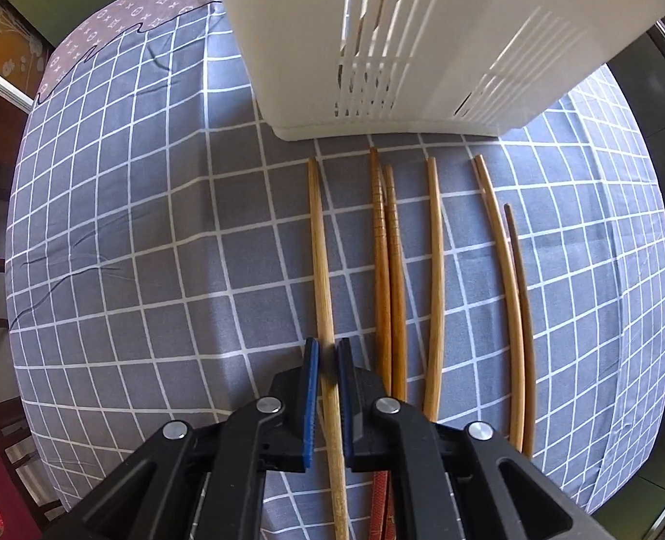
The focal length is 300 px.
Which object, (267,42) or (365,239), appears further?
(365,239)

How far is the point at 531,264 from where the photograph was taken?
13.5cm

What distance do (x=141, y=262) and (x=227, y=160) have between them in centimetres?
6.7

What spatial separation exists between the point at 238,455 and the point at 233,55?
19.2 centimetres

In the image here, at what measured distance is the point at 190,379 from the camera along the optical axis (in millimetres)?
125

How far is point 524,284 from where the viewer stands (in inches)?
5.17

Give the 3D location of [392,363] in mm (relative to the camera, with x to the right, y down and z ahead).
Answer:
(27, 42, 127)

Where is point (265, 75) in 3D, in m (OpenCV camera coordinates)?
(-0.022, -0.064, 0.081)

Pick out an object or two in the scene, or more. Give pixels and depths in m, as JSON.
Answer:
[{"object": "white slotted utensil holder", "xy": [401, 49], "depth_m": 0.072}]

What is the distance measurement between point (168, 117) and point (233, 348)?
13.0 centimetres

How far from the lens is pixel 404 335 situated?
128 mm

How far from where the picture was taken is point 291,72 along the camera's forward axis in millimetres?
81

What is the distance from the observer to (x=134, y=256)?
5.02 inches

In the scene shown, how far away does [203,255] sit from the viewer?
129mm

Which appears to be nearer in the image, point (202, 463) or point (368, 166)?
point (202, 463)

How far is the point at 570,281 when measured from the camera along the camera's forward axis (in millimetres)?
136

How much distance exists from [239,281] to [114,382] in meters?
0.096
